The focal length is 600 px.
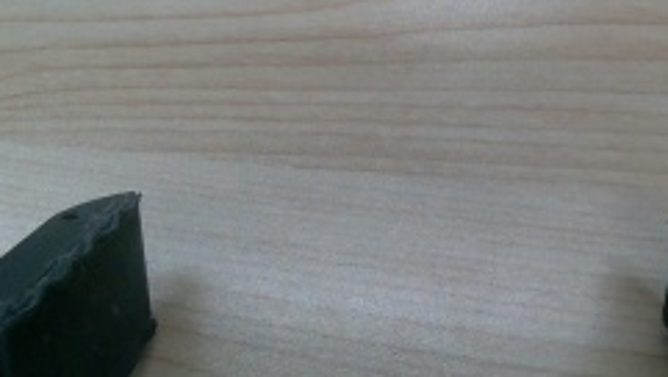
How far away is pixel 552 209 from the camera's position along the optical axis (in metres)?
0.11

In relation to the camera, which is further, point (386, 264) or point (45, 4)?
point (45, 4)

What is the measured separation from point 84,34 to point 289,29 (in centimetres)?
4.5

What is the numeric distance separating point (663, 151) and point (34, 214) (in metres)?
0.12

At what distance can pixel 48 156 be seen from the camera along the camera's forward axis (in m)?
0.12

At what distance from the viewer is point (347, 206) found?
0.11m

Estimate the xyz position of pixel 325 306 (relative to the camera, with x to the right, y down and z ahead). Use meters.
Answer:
(-0.001, 0.020, 0.104)

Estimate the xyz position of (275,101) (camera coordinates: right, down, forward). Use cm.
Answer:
(-1.2, -1.8, 12.3)

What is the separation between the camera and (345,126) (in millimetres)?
120

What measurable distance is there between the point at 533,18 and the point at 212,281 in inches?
3.47

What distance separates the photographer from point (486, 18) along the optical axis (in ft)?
0.43

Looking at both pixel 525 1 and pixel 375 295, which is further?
pixel 525 1

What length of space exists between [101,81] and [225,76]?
0.03 metres

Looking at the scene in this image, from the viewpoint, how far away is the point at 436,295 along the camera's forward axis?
0.10m

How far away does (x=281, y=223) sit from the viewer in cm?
11.1

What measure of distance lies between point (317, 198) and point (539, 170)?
0.140 ft

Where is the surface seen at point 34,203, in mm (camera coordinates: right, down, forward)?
(-56, 3, 115)

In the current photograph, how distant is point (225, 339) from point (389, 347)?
2.7 cm

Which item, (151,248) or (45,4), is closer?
(151,248)

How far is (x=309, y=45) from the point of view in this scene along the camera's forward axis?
5.09 inches

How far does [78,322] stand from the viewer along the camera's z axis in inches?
2.74
